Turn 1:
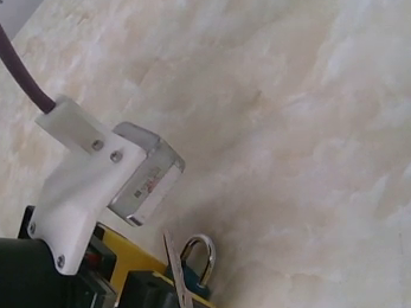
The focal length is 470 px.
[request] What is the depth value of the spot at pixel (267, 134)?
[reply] 28.7 centimeters
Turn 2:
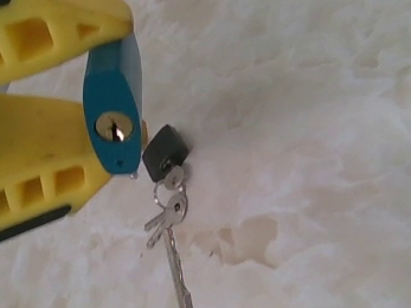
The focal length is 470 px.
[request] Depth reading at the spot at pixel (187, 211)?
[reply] 28.7 centimeters
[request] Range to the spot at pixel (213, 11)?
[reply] 36.0 centimeters
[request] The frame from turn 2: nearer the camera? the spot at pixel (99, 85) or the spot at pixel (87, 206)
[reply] The spot at pixel (99, 85)
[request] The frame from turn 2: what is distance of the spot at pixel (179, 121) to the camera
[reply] 33.2 centimeters
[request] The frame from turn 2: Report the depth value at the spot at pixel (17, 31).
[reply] 11.7 centimeters
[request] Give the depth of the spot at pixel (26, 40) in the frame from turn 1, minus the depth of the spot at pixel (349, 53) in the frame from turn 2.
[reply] 41.7 centimeters
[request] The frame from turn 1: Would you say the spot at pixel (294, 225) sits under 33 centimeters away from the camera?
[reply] Yes
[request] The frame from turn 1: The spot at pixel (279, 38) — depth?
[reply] 30.1 centimeters
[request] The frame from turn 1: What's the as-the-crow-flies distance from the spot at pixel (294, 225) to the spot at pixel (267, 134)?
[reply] 6.1 centimeters
